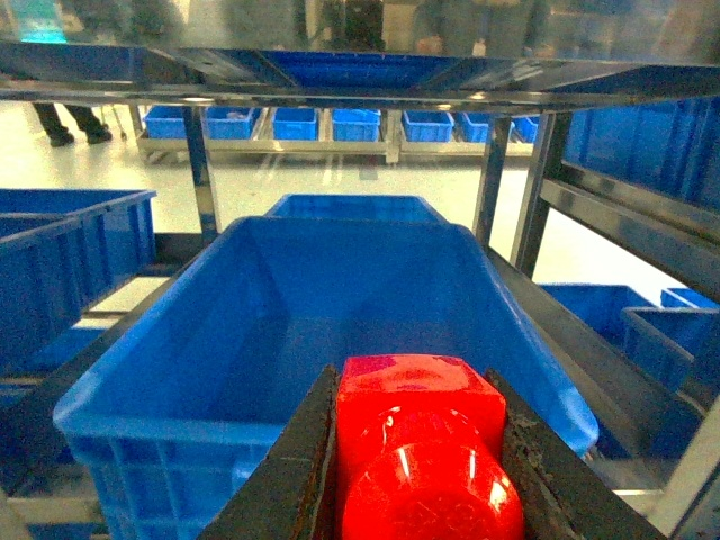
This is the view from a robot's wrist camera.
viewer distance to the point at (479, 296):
509 millimeters.
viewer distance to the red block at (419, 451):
67 millimeters.
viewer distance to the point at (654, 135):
748 millimeters.
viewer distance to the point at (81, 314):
796 millimeters.
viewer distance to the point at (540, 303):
776 millimeters.
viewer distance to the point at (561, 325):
709 millimeters.
